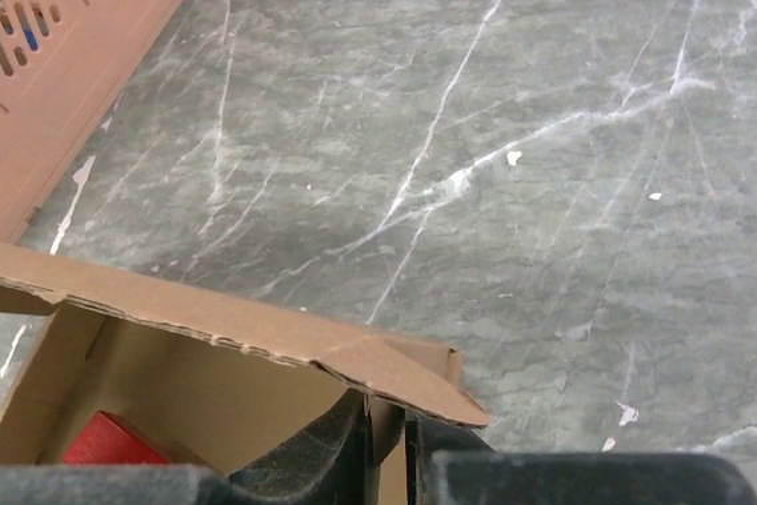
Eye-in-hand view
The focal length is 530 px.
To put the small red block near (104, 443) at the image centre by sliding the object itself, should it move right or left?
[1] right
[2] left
[1]

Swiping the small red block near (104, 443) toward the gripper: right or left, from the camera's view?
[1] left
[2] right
[2]

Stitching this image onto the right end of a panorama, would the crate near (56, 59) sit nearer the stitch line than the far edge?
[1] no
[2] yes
[2]

